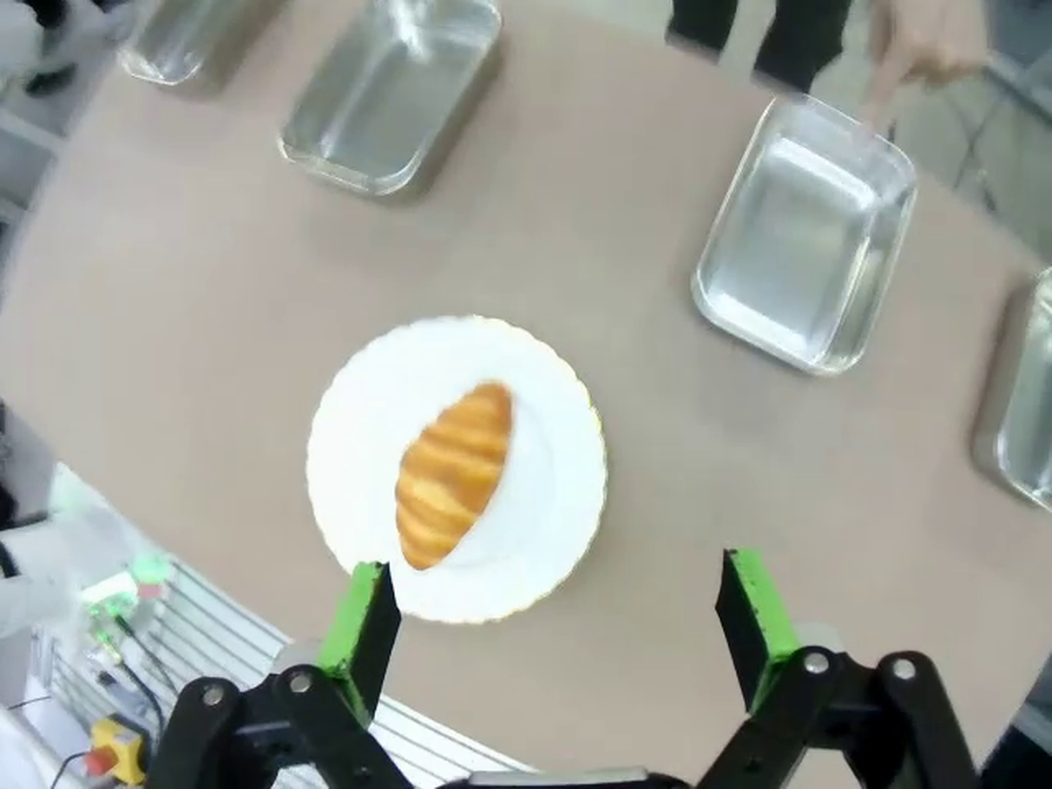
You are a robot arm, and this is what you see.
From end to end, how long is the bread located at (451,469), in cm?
12.5
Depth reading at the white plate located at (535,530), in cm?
41.8
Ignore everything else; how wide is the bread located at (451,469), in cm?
6.3
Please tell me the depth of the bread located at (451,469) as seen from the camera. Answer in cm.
39.0
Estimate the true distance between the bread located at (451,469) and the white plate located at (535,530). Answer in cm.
7.8
